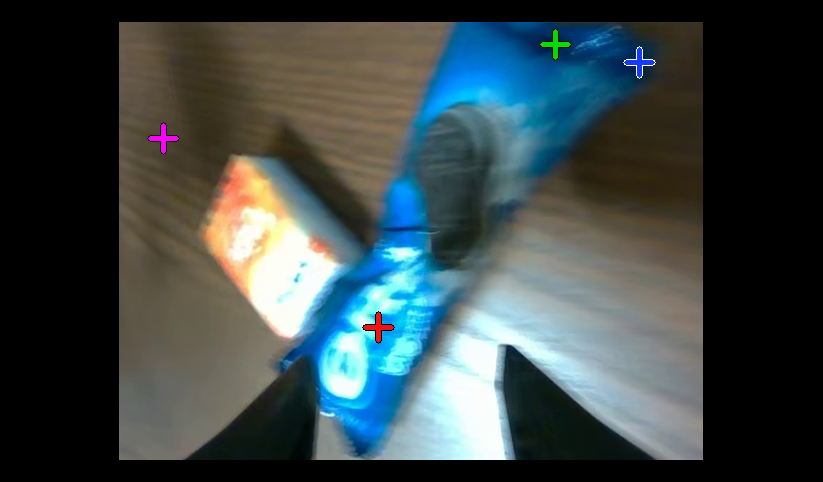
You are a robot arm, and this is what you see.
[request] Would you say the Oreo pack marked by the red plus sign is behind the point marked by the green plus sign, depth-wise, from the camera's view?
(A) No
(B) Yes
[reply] B
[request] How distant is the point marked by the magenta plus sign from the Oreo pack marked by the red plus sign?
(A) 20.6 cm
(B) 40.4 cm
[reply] A
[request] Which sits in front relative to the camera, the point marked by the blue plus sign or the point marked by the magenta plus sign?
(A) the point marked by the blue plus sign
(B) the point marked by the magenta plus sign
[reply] A
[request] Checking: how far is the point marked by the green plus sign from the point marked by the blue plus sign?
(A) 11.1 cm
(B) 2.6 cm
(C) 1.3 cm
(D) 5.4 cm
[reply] B
